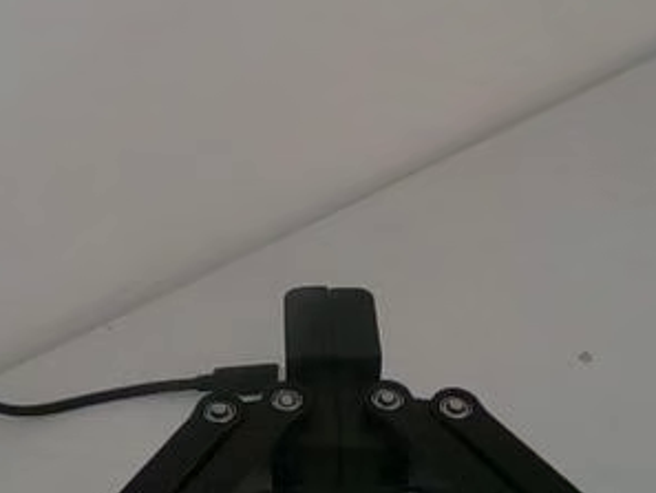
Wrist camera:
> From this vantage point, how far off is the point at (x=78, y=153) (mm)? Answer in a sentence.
It's roughly 430 mm from the lens.
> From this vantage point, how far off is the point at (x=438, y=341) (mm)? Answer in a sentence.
It's roughly 449 mm from the lens.
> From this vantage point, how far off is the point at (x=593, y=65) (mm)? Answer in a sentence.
It's roughly 641 mm from the lens.
